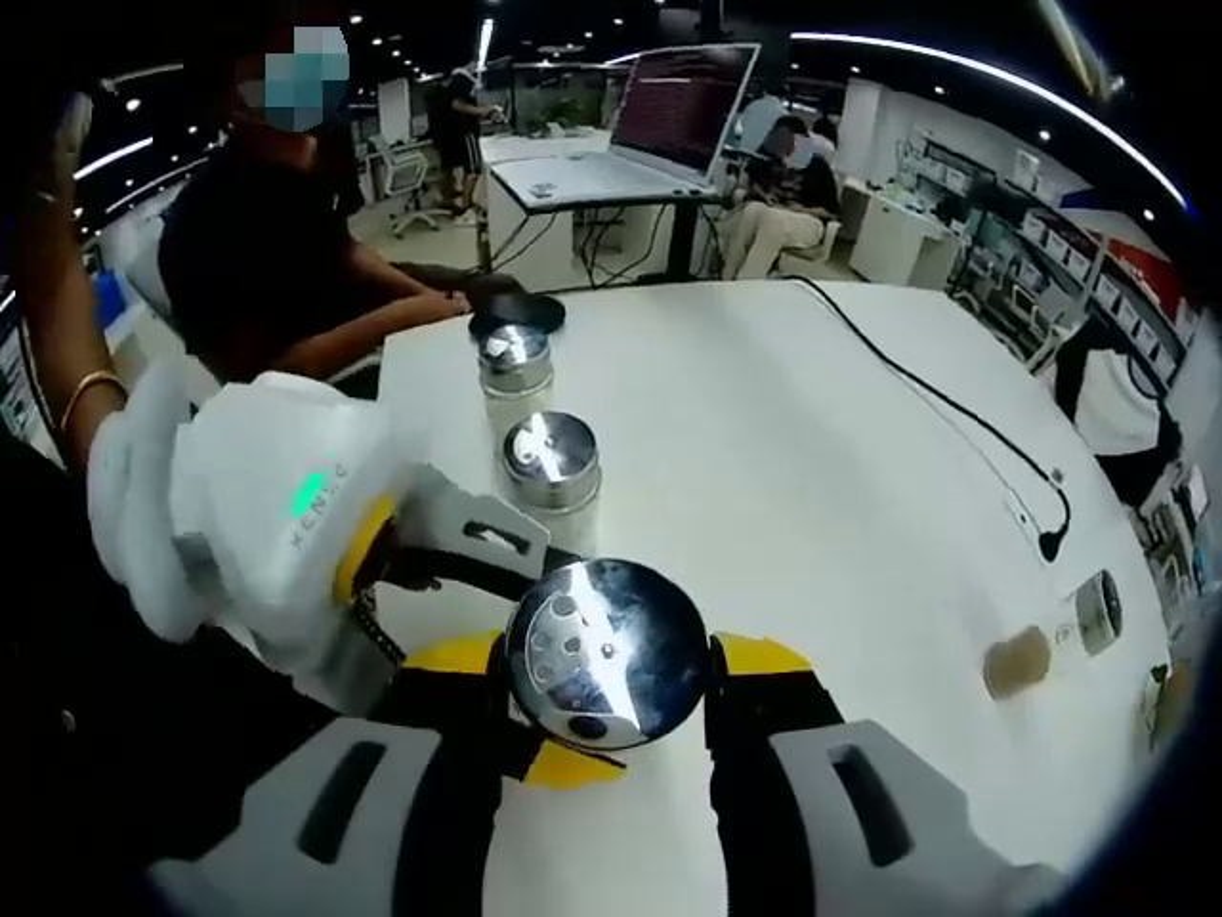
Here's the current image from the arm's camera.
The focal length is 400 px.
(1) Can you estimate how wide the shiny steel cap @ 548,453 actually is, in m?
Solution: ~0.041 m
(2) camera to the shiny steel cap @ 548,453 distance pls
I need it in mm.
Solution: ~176 mm
